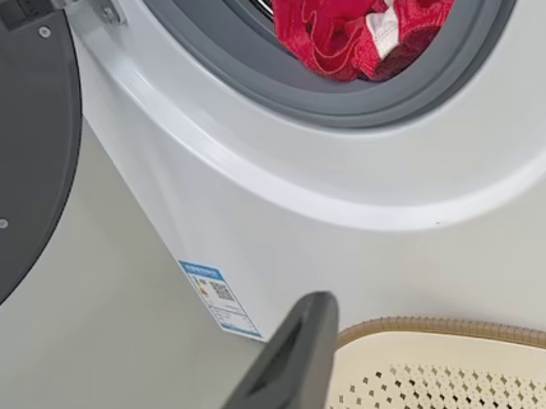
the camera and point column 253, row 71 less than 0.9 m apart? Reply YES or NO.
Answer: YES.
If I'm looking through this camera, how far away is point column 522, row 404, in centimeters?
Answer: Estimated at 46.5 cm.
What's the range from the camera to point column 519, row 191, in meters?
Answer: Roughly 0.369 m.
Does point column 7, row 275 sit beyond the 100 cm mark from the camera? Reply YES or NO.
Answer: NO.
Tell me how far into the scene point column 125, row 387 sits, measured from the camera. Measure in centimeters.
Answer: Around 80.9 cm.
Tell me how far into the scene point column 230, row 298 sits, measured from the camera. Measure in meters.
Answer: Approximately 0.716 m.
